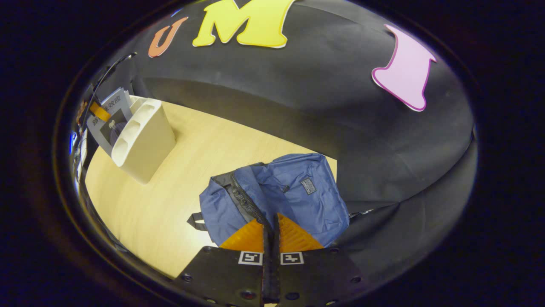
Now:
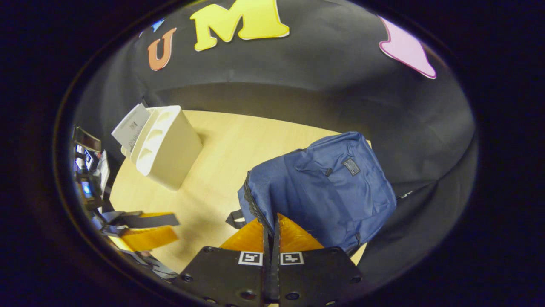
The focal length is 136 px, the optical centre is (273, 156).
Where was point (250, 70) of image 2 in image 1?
[236, 76]
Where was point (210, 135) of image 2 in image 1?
[185, 132]
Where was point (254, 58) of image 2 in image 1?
[243, 65]
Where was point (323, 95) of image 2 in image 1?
[299, 113]
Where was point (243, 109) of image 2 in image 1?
[221, 112]
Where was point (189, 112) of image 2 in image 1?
[169, 105]
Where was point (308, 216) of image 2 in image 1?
hidden
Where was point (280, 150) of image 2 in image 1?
[248, 159]
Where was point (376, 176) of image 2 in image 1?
[331, 196]
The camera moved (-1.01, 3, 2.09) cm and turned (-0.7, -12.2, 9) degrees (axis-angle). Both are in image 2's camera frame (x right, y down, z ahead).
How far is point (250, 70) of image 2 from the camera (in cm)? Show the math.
In image 1: (236, 76)
Lens distortion: too large to triangulate
Depth by eye ≈ 31.6 cm
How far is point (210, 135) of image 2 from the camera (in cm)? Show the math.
In image 1: (185, 132)
Lens distortion: too large to triangulate
Depth by eye ≈ 46.1 cm
